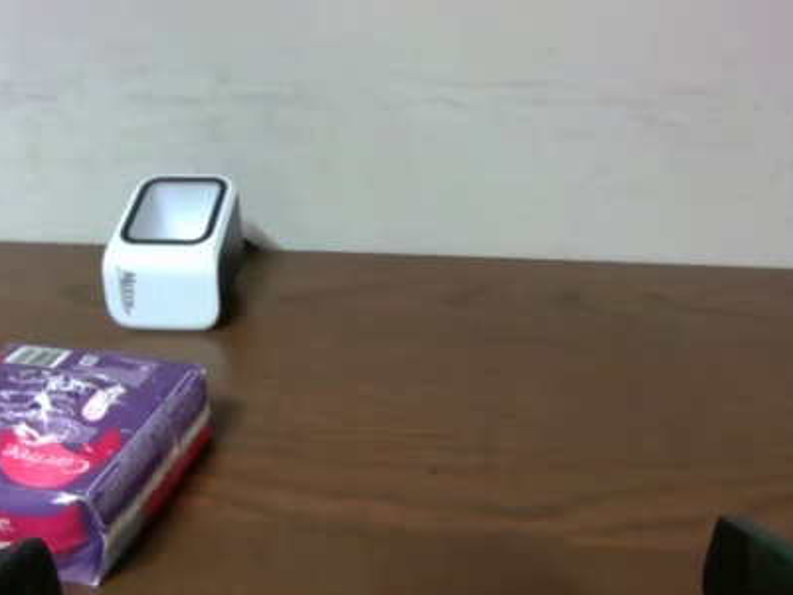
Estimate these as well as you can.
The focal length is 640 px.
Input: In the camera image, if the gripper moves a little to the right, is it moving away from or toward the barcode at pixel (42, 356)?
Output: away from
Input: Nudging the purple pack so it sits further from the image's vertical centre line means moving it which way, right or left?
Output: left
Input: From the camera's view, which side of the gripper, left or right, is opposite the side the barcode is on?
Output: right
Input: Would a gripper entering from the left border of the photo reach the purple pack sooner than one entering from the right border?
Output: yes
